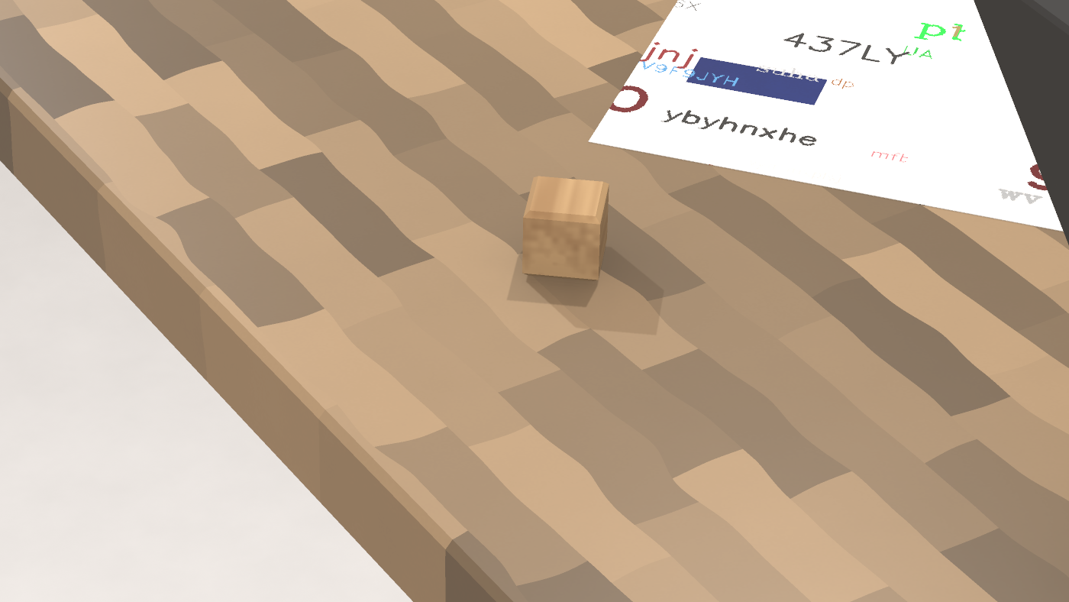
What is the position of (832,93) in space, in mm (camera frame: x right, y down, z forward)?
(86, -60, 859)

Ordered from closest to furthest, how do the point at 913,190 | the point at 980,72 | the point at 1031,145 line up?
the point at 1031,145, the point at 913,190, the point at 980,72

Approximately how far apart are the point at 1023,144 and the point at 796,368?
0.132 m

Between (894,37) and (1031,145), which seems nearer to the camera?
(1031,145)

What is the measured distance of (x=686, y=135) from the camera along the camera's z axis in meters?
0.838

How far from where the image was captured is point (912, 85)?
86.3cm

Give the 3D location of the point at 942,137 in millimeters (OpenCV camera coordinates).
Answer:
(115, -46, 840)

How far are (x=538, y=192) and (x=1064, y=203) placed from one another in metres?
0.205

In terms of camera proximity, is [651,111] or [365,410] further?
[651,111]

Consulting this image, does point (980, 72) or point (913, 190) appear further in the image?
point (980, 72)

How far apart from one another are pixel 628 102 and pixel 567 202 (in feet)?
0.296

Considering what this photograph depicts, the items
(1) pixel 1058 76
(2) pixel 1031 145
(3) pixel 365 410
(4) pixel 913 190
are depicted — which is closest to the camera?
(1) pixel 1058 76

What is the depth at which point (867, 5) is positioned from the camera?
904 mm

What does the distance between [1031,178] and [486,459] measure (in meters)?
0.199

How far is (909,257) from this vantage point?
2.586 ft

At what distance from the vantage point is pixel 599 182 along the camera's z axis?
2.553 ft

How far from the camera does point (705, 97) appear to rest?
856 millimetres

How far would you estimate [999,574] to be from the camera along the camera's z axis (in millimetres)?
679

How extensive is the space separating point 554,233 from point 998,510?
14.1 centimetres

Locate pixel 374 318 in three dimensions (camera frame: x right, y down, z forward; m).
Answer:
(-0.041, 0.004, 0.760)

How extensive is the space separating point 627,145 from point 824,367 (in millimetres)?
116

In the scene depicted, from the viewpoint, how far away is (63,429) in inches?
85.76

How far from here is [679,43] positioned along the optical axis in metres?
0.882
